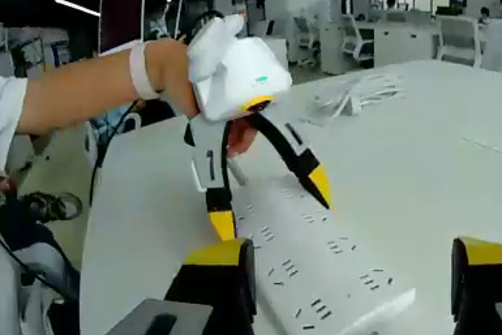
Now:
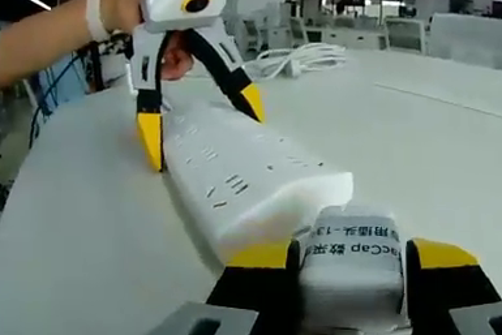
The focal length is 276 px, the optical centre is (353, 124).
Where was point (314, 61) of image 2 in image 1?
[374, 95]
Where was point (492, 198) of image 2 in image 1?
out of view
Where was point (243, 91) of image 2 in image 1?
[310, 175]
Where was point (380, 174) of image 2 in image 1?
[438, 267]
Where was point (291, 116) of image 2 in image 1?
[355, 182]
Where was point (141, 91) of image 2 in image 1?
[209, 189]
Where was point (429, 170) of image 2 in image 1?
hidden
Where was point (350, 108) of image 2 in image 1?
[412, 169]
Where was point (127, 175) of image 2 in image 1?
hidden
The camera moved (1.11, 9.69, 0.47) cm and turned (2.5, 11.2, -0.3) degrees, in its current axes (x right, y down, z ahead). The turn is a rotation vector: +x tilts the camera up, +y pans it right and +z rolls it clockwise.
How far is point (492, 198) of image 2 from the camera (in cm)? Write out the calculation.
Same point in image 1: out of view, so can't triangulate
Estimated depth ≈ 17.8 cm
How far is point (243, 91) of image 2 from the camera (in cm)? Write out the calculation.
Same point in image 1: (310, 175)
Lens distortion: too large to triangulate
Estimated depth ≈ 26.0 cm
